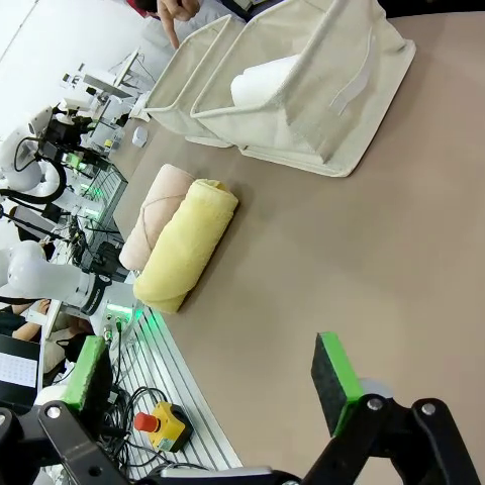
<question>Whats the length of the yellow towel
In centimetres, please. Leave out the unit.</question>
<answer>22.7</answer>
<question>Which is closer: the yellow towel, the baskets?</question>
<answer>baskets</answer>
<question>How wide does the yellow towel measure, in centimetres? Leave out the unit.</question>
<answer>8.7</answer>
